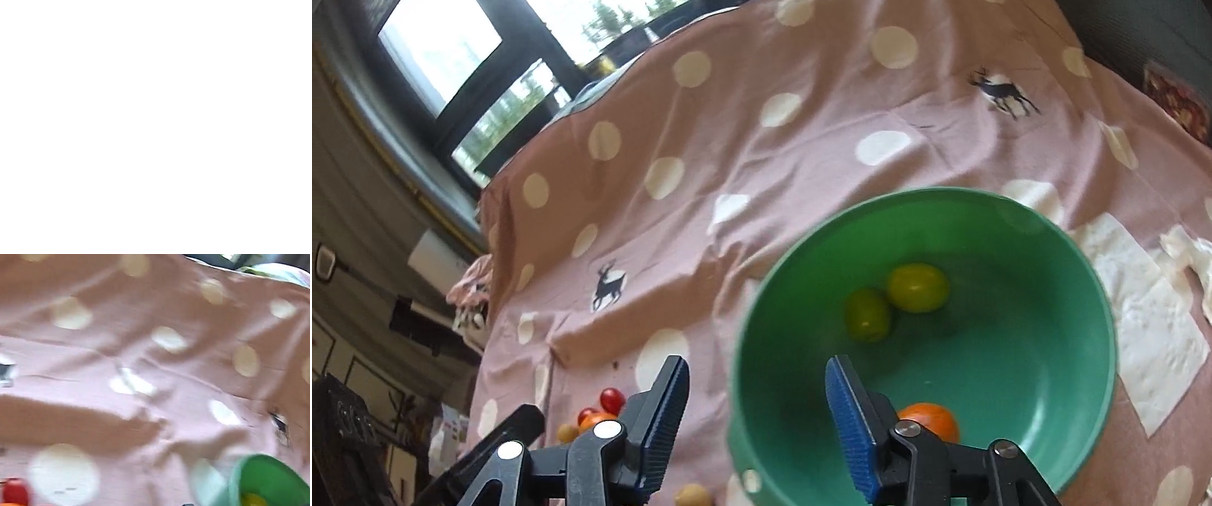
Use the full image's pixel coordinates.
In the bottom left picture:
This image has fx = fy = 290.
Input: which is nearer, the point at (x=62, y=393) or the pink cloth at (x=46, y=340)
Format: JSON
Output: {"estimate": "point at (x=62, y=393)"}
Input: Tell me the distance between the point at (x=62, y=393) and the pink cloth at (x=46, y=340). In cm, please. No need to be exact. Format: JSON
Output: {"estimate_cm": 13}
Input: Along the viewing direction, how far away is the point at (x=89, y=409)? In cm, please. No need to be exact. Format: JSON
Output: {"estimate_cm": 29}
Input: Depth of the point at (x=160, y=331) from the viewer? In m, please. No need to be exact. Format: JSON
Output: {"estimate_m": 0.56}
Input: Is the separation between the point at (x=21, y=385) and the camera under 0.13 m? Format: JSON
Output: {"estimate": false}
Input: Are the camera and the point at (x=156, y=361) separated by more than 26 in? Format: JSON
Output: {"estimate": false}
